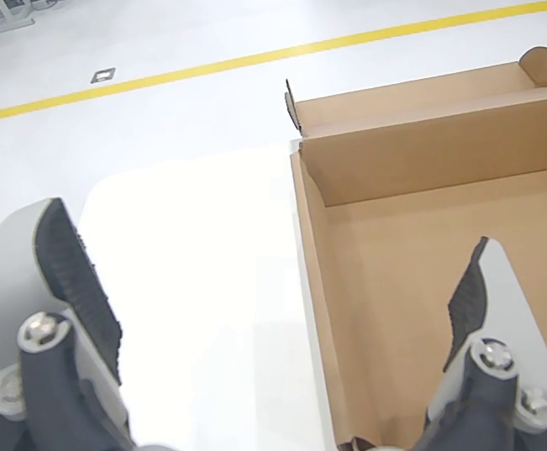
closer to camera: point (128,202) or point (302,412)? Answer: Point (302,412)
What is the depth value of point (545,323)? Answer: 259 mm
the depth at point (176,33)? Answer: 2318 mm
I need the actual distance from point (302,412) to point (199,427), not the on-screen one. Answer: 69 mm
Judge whether point (294,333) lies more than 500 mm away from the camera. Answer: No
Let me know the depth of point (66,338). Answer: 84 mm
Quick one: depth of point (199,427)? Answer: 266 mm
